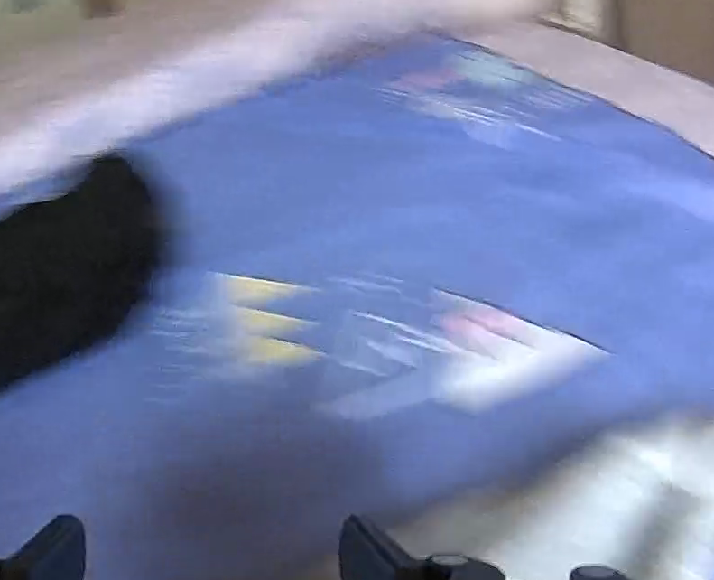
- distance from the surface at x=301, y=308 to the white quilt at x=41, y=149 (cm)?
= 56.8
- How far does the surface at x=451, y=117 sit from the surface at x=440, y=269 (cm)?
= 28.4
- Which has the larger distance to the camera, the white quilt at x=41, y=149 or the surface at x=451, y=117?
= white quilt at x=41, y=149
- Distance, the surface at x=408, y=72 to the surface at x=115, y=386 (cm)?
= 59.5
- Guess how far the surface at x=301, y=308 is from the lens. (Unit: cm)
= 44.4
- Compute the depth difference, the surface at x=408, y=72 minus the surface at x=645, y=362. (Unit: cm)
= 51.3
